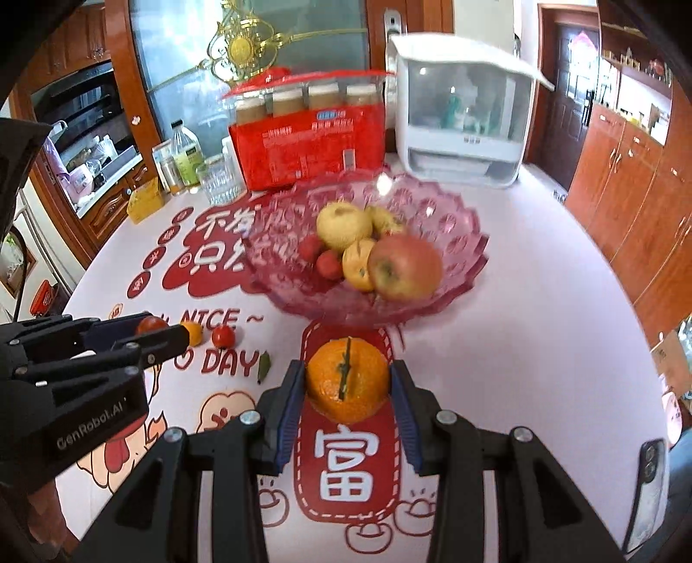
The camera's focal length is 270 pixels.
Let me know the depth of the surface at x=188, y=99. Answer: 17.7 inches
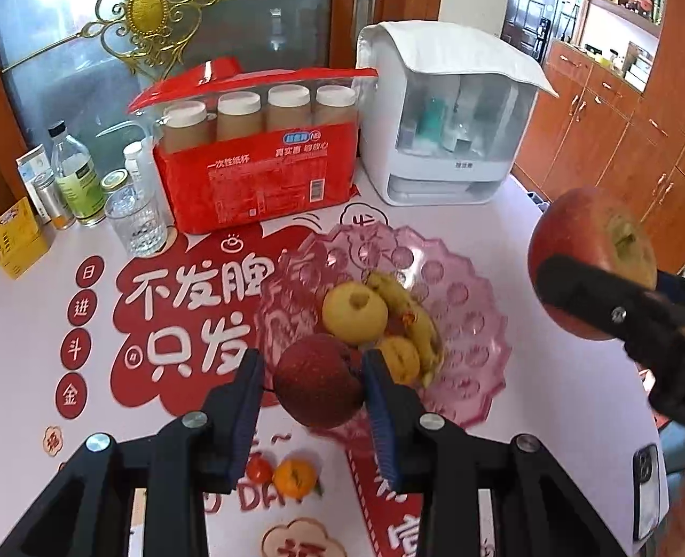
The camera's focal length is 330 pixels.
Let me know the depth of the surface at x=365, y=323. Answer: 13.1 inches
